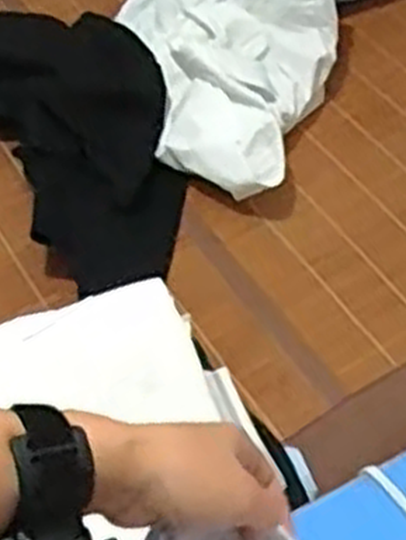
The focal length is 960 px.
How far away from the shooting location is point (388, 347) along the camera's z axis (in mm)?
1089

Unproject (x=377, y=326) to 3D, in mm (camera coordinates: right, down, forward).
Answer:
(195, 61, 1111)

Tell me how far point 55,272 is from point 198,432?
26.35 inches

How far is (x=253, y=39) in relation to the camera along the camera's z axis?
4.065 feet

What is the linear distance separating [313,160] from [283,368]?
30.5 cm

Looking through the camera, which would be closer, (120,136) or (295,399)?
(295,399)

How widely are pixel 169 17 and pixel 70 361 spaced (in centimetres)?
60.8

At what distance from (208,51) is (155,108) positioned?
10.3 centimetres

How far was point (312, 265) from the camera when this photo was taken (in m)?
1.158

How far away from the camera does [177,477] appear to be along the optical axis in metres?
0.463

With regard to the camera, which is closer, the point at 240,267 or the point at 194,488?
the point at 194,488

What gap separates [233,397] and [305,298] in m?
0.203

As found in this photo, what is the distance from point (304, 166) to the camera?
123.3cm

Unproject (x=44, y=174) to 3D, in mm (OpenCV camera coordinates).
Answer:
(-204, -122, 1225)

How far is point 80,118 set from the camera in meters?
1.259

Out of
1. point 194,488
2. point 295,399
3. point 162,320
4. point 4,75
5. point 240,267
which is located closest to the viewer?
point 194,488

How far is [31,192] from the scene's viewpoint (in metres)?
1.216

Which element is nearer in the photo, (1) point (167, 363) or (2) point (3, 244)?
(1) point (167, 363)

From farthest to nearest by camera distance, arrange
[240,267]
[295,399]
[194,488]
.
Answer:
[240,267], [295,399], [194,488]

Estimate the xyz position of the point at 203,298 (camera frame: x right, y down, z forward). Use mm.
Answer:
(0, 31, 1110)

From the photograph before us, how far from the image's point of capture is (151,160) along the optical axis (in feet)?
3.965

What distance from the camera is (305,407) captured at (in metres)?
1.037

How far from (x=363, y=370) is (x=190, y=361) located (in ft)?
0.854
